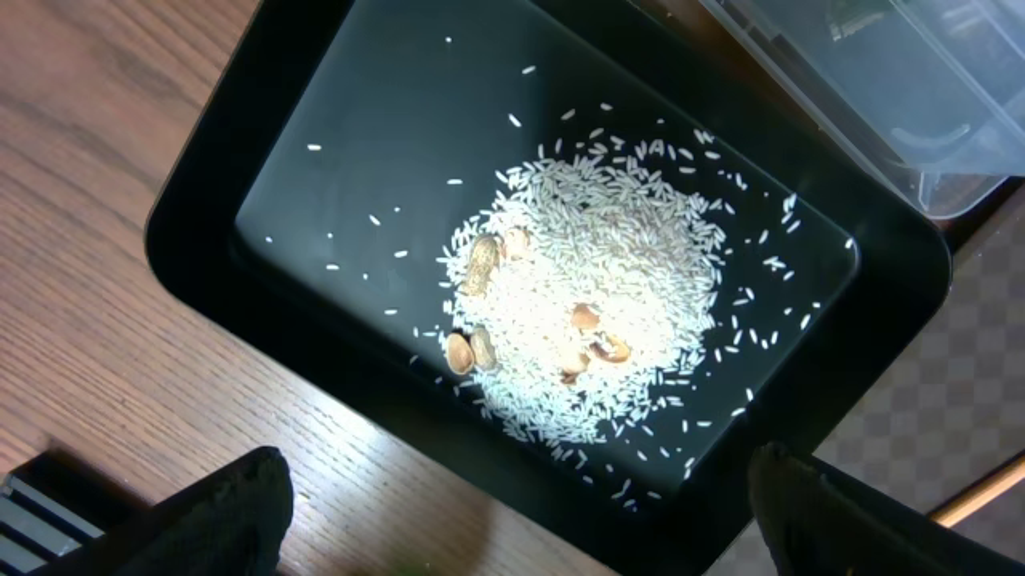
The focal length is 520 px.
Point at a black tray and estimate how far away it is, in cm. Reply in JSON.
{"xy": [410, 96], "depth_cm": 22.4}
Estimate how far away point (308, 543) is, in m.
0.28
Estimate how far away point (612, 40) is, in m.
0.21
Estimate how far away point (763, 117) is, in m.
0.20
